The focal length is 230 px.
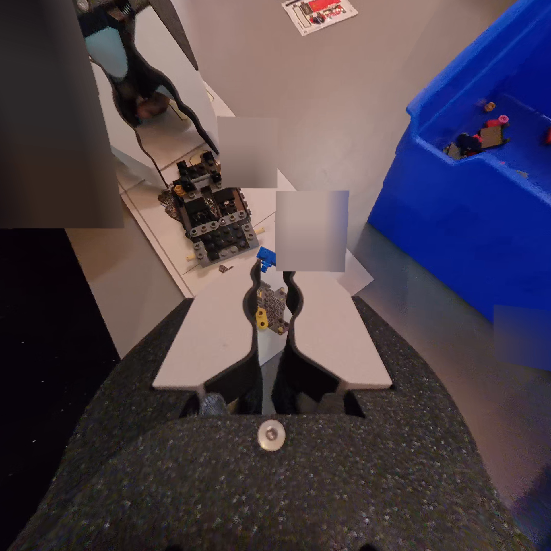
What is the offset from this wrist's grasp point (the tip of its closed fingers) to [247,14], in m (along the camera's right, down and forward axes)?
(-0.030, -0.275, 0.109)

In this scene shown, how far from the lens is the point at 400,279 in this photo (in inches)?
7.15

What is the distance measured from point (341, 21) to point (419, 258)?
0.270 metres

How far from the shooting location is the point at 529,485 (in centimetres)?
14.8

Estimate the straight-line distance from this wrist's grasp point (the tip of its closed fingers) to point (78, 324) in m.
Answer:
0.172

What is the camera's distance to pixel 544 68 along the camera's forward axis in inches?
7.38

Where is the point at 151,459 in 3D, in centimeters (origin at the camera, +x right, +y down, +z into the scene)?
(-2.5, 3.7, 4.6)

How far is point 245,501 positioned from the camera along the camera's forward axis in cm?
4.1

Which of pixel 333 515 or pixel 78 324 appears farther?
pixel 78 324

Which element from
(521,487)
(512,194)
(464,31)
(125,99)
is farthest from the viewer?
(464,31)

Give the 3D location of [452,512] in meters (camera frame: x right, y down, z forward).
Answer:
(0.030, 0.041, 0.040)

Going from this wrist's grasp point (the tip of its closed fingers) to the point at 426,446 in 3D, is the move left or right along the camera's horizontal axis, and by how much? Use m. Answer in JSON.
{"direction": "right", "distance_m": 0.035}

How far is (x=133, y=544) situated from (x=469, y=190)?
150mm

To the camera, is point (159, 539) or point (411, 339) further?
point (411, 339)

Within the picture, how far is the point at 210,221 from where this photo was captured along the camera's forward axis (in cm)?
19.4

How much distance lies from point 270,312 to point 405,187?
120 millimetres

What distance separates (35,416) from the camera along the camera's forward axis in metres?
0.173

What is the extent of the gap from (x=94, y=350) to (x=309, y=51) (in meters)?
0.347

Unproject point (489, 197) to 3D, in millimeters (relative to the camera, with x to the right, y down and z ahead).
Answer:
(90, -33, 98)

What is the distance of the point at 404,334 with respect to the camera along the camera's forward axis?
6.78 inches

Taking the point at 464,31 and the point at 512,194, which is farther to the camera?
the point at 464,31

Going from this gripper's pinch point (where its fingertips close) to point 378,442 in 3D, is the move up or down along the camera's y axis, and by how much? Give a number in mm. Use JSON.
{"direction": "down", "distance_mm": 45}

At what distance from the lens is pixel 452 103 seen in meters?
0.132

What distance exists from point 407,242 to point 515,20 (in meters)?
0.117

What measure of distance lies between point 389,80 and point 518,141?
126 millimetres

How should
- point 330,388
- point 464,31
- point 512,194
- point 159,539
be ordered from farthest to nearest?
1. point 464,31
2. point 512,194
3. point 330,388
4. point 159,539

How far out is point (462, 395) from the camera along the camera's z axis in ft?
0.529
